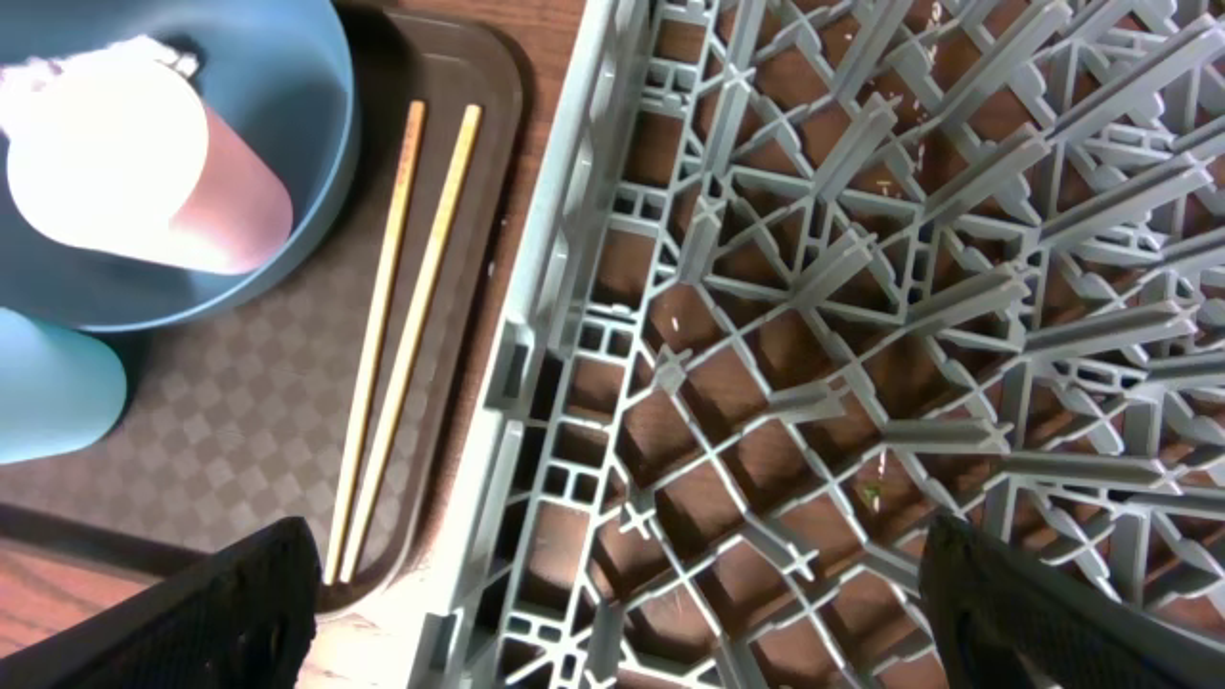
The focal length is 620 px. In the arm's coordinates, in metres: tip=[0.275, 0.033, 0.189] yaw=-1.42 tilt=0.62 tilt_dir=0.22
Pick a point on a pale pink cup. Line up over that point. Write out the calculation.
Pale pink cup: at (142, 184)
Spot straight below the gripper: (627, 498)
Offset right in the image ≈ -0.178 m
Offset up in the image ≈ 0.115 m
Image right, in the arm's axes = (cos(yaw), sin(yaw)) = (cos(-1.42), sin(-1.42)) = (0.150, -0.989)
Image up, in the arm's axes = (-sin(yaw), cos(yaw)) = (0.989, 0.150)
Move = offset right × image right + offset up × image up = -0.178 × (0.150, -0.989) + 0.115 × (0.989, 0.150) = (0.087, 0.193) m
New position = tip + move = (0.275, 0.033) + (0.087, 0.193) = (0.362, 0.226) m
Length of the move = √(0.087² + 0.193²) = 0.212 m
Lined up to begin with (within 0.02 m)? 0.212 ≥ 0.02, so no
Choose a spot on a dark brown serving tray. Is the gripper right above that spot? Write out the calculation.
Dark brown serving tray: at (215, 462)
Spot straight below the gripper: (627, 498)
Offset right in the image ≈ -0.201 m
Offset up in the image ≈ 0.014 m
Image right, in the arm's axes = (cos(yaw), sin(yaw)) = (cos(-1.42), sin(-1.42)) = (0.150, -0.989)
Image up, in the arm's axes = (-sin(yaw), cos(yaw)) = (0.989, 0.150)
Move = offset right × image right + offset up × image up = -0.201 × (0.150, -0.989) + 0.014 × (0.989, 0.150) = (-0.016, 0.201) m
New position = tip + move = (0.275, 0.033) + (-0.016, 0.201) = (0.259, 0.234) m
Length of the move = √((-0.016)² + 0.201²) = 0.202 m
Lined up (within 0.02 m)? 0.202 ≥ 0.02, so no
